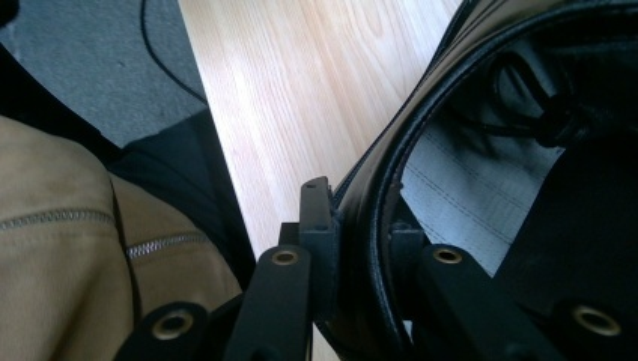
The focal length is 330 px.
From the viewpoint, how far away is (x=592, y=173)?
7.77 inches

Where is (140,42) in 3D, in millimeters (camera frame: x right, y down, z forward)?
(-520, -402, 950)

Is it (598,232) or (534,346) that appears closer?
(534,346)

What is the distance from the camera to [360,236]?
74 mm

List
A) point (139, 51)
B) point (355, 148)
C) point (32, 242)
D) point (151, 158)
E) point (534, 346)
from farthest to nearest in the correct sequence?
point (139, 51) → point (151, 158) → point (355, 148) → point (32, 242) → point (534, 346)

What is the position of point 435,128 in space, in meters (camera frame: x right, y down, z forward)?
(0.075, -0.033, 0.209)

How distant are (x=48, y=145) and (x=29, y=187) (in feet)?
0.15

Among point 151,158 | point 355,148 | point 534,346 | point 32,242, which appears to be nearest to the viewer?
point 534,346

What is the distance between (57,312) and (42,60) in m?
1.18

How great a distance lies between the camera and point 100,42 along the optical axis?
0.97 metres

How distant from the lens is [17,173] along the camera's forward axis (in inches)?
7.22

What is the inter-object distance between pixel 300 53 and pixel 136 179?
19.5cm

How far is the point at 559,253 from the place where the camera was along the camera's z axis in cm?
19.6

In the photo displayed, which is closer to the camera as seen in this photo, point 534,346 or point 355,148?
point 534,346

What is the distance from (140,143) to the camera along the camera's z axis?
33.4 cm

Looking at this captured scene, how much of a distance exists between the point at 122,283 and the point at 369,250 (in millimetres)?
168

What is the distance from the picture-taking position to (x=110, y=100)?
0.95m

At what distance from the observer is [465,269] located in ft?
0.22

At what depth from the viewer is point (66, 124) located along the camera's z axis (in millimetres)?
353

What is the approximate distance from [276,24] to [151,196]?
0.17 m

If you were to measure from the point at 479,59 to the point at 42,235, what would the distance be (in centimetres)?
20.2

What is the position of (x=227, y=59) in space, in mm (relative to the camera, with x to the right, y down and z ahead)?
(-66, -88, 236)

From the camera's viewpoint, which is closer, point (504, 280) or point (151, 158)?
point (504, 280)
